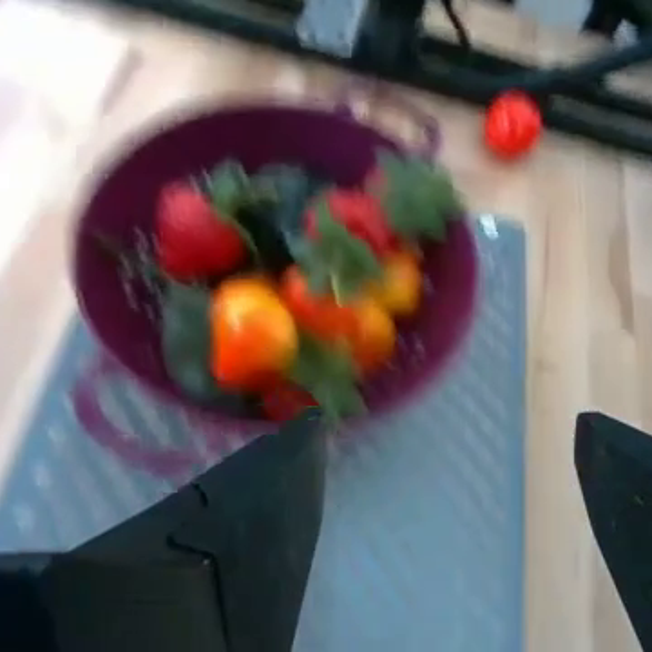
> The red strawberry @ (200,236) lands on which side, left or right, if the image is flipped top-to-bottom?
left
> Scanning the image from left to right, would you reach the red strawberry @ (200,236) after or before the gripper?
before
